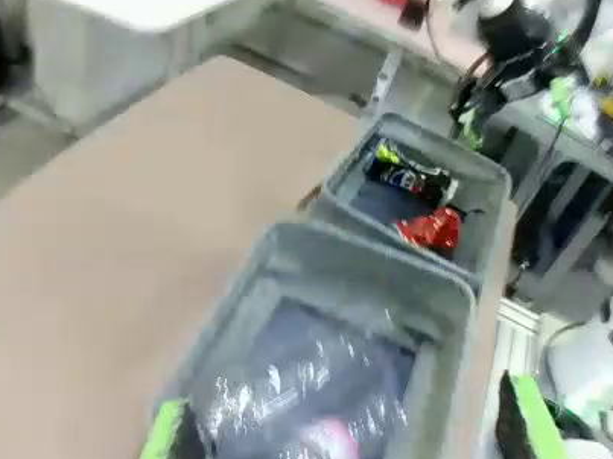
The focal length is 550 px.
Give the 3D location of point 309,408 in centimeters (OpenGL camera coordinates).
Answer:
(0.2, -16.8, -50.0)

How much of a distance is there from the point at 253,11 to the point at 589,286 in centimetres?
234.7

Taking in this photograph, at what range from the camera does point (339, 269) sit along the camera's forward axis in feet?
1.896

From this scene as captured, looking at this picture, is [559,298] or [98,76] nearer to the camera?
[98,76]

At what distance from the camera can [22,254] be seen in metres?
0.534

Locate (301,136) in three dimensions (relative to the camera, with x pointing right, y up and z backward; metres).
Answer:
(-0.007, 0.144, -0.842)

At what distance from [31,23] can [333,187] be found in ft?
6.375

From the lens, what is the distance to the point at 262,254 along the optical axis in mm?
538

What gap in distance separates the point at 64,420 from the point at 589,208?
182.0 centimetres

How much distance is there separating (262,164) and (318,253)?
232mm

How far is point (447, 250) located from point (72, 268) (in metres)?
0.466

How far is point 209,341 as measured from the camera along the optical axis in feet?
1.466

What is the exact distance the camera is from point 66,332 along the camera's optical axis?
487 millimetres

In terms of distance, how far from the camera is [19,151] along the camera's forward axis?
6.126 feet

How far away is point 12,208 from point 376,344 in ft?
1.438

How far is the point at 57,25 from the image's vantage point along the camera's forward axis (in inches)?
70.64

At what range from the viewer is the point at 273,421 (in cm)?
47.8

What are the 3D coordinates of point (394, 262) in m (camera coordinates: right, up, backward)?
(0.088, -0.032, -0.547)

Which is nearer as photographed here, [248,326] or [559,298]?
[248,326]

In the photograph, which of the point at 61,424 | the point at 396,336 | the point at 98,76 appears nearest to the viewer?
the point at 61,424

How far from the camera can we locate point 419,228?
69.4 centimetres

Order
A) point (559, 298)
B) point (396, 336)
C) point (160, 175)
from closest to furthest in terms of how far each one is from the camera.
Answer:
point (396, 336), point (160, 175), point (559, 298)

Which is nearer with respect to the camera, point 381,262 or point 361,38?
point 381,262
